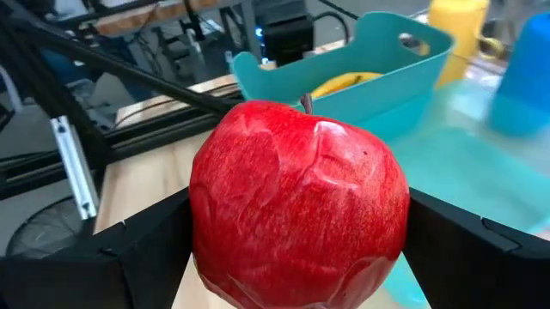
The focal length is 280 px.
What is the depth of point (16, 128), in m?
2.276
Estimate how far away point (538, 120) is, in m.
0.311
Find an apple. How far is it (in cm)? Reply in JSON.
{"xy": [299, 206], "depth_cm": 7.2}
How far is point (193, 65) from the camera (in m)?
2.293
